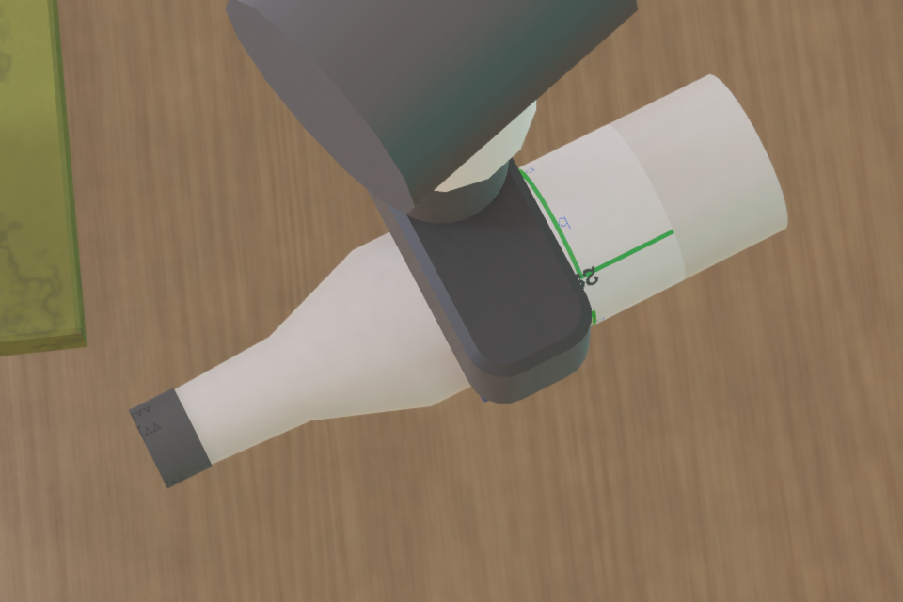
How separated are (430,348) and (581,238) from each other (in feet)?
0.207

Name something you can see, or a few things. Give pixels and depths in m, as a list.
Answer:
- bottle [383,333]: 1.058 m

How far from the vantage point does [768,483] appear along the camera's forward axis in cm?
219.8

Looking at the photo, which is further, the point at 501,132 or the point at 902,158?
the point at 902,158

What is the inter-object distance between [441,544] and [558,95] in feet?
1.105

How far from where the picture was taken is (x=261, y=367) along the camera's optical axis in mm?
1068

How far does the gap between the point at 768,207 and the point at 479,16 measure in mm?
319

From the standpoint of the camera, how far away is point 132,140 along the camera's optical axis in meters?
2.260

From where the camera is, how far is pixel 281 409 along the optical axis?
3.505ft

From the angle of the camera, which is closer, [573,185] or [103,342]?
[573,185]

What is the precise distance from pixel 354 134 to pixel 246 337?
1437 mm

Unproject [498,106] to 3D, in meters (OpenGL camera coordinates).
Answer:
(0.012, 0.049, -0.792)

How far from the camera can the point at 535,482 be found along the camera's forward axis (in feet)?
7.211

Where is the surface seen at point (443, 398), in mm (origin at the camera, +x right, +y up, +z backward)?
(-3, -33, -1081)

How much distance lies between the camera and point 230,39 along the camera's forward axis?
2.279m

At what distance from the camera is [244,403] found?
106.6 cm

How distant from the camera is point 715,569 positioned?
2183 millimetres
